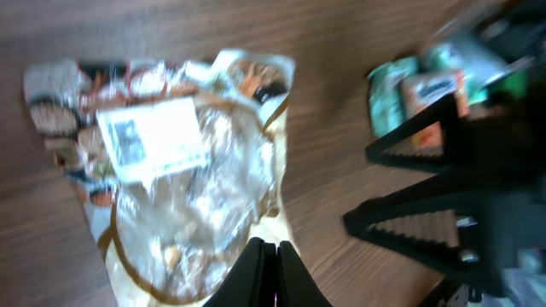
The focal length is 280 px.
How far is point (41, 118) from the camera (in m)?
0.14
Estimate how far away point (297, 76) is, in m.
0.23
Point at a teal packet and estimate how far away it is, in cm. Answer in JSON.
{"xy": [387, 115], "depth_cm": 28.8}
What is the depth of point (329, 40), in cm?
24.8
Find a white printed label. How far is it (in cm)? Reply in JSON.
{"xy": [150, 132], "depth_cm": 15.2}
